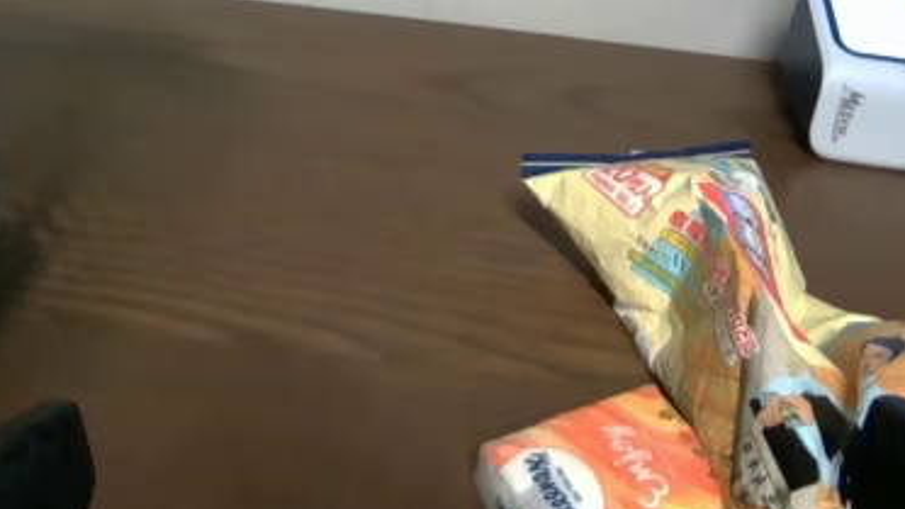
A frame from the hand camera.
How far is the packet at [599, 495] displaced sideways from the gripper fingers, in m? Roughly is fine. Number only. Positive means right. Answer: +0.04
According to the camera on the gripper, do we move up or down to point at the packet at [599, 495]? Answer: down
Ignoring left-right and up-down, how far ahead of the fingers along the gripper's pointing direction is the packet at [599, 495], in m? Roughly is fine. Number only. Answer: 0.10
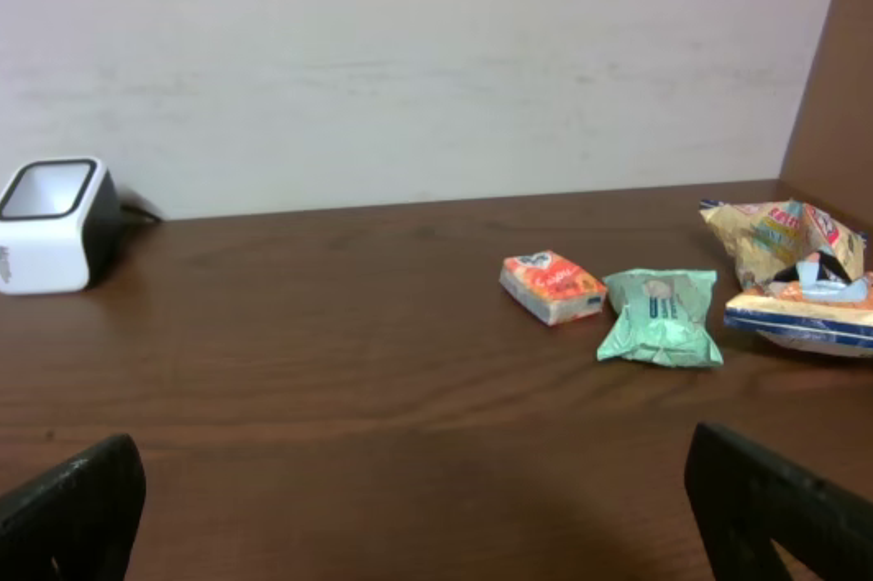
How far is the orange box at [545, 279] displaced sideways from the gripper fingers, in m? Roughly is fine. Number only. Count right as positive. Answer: +0.11
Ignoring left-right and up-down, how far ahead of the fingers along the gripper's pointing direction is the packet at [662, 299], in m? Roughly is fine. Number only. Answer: 0.27
